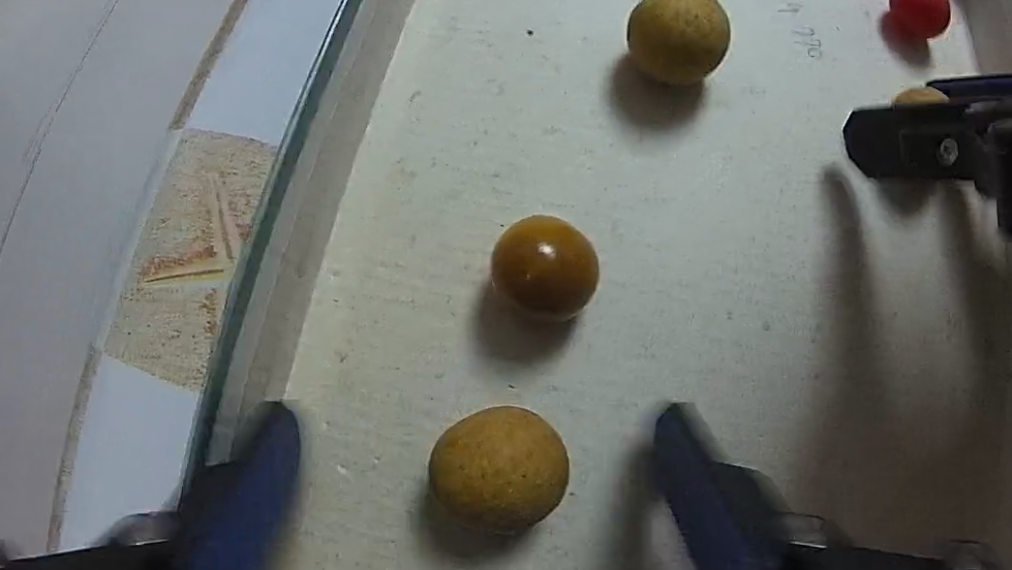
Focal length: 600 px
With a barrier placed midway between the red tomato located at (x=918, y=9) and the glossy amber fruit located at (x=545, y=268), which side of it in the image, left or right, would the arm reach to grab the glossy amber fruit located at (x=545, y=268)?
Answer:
left
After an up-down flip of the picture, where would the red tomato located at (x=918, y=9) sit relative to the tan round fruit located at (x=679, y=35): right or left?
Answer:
right
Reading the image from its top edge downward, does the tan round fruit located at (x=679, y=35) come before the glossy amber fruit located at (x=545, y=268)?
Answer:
yes
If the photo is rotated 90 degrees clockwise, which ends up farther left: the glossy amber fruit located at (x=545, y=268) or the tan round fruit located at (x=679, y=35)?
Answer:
the glossy amber fruit
